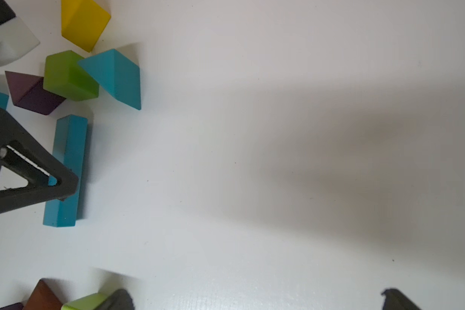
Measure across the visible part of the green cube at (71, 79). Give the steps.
Real size ≈ 4.0 cm
Opposite edges: (69, 99), (74, 52)
Size in pixels = √((74 − 69)² + (99 − 52)²) = 47 px
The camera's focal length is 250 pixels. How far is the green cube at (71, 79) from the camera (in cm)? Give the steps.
Distance = focal length × real size / size in pixels = 250 × 4.0 / 47 = 21.3 cm
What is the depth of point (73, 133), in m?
0.226
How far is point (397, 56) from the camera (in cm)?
17.3
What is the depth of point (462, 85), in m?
0.159
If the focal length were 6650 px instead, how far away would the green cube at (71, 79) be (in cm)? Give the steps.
Distance = focal length × real size / size in pixels = 6650 × 4.0 / 47 = 566.0 cm
